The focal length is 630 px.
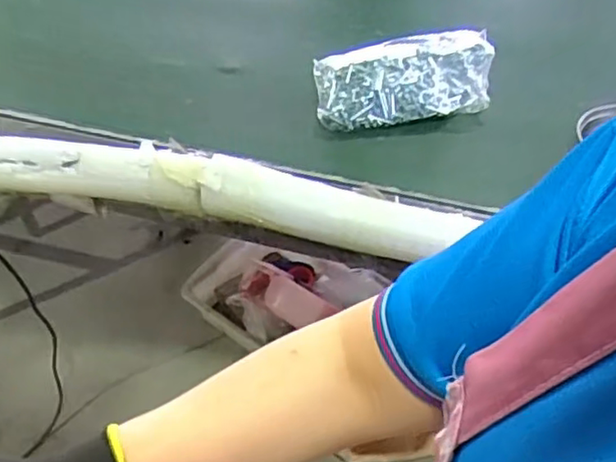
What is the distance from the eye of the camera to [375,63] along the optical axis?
980 mm

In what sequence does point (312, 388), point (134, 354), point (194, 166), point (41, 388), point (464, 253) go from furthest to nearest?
point (134, 354) > point (41, 388) > point (194, 166) > point (312, 388) > point (464, 253)

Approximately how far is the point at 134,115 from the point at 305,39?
1.158 feet

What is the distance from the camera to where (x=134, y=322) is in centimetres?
201.2

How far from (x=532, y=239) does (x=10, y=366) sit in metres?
1.697

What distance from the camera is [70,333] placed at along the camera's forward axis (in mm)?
1911

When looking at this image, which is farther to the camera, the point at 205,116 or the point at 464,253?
the point at 205,116

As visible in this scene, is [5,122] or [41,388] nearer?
[5,122]

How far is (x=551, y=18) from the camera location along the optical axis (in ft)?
4.186

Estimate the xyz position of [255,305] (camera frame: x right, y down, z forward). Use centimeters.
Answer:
(-13.8, 19.8, 167.8)

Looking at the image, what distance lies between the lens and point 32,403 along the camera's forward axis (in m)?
1.733

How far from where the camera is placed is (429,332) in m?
0.327

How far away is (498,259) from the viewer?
0.297m

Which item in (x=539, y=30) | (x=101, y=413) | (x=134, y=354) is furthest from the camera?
(x=134, y=354)

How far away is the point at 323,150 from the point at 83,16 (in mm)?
594

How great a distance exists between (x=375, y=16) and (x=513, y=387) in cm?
112.1

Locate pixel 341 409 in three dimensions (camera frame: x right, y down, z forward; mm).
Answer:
(20, 106, 373)

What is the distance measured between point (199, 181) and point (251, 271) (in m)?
0.849

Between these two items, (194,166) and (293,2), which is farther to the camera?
(293,2)

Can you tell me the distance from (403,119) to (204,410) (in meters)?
0.671

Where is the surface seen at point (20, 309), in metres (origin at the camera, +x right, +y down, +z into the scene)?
(-0.835, 0.229, 1.860)

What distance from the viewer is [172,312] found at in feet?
6.767

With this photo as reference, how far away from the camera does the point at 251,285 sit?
5.546ft
